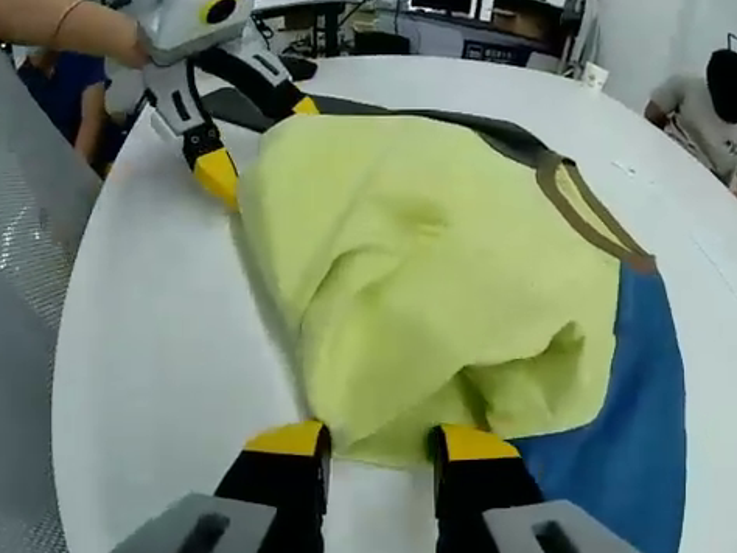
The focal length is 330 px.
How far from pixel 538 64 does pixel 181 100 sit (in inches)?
97.33

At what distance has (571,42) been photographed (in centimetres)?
153.3

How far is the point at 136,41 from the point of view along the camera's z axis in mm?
151

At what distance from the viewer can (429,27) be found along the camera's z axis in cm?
176.4

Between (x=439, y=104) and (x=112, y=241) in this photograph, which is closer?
(x=112, y=241)

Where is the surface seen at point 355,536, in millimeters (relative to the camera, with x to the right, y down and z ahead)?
(-5, 95, 92)

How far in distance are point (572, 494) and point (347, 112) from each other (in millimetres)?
363

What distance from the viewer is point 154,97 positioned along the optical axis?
167 millimetres

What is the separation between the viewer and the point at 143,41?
0.143 metres

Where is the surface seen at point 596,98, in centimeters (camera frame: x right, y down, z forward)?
(58.3, -45.3, 59.7)

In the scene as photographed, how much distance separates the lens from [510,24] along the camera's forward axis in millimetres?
1594

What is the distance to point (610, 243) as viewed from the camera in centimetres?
20.0

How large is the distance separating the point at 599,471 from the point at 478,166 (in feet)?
0.715

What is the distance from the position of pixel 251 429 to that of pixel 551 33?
8.934ft

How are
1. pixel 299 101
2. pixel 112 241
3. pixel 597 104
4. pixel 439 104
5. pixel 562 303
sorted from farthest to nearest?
pixel 597 104 → pixel 439 104 → pixel 299 101 → pixel 112 241 → pixel 562 303

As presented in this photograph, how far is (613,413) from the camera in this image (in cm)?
11.6

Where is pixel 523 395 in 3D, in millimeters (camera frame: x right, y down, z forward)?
(60, 46, 112)

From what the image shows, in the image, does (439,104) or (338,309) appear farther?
(439,104)

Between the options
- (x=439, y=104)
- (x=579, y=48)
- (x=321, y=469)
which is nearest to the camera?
(x=321, y=469)

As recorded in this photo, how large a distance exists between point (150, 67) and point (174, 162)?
108mm

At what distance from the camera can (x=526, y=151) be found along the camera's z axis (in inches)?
10.97

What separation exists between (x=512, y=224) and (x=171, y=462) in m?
0.231

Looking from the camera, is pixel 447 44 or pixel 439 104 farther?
pixel 447 44
